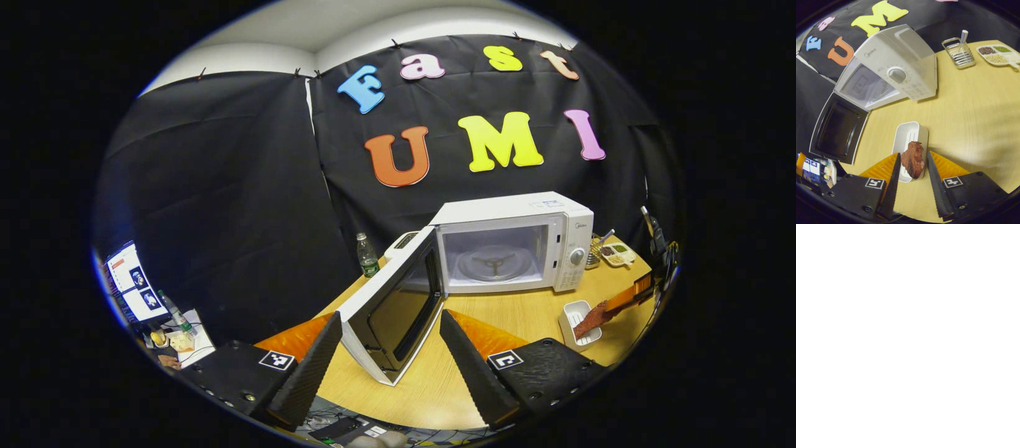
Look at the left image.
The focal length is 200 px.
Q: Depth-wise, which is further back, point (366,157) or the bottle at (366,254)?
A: Point (366,157)
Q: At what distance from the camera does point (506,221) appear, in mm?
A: 376mm
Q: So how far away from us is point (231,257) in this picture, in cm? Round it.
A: 62cm
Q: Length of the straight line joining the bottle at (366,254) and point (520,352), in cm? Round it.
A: 54cm
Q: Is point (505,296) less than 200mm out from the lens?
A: No
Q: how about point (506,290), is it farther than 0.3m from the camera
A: Yes
